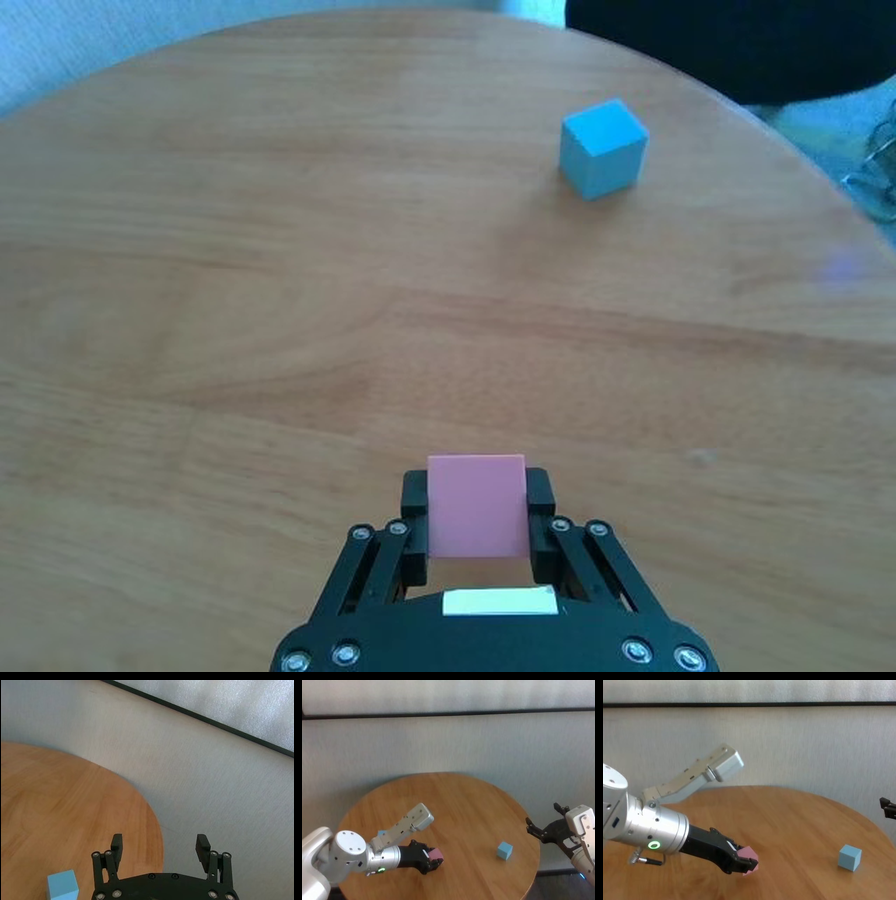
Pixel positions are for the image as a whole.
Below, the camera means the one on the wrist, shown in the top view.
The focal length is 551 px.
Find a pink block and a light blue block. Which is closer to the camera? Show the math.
Pink block: at (476, 504), depth ≈ 16.1 cm
Light blue block: at (603, 147), depth ≈ 25.5 cm
Compare the depths: 16.1 < 25.5
Closer to the camera: pink block
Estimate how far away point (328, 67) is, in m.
0.357
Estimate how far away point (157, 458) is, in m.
0.235
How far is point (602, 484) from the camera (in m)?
0.210
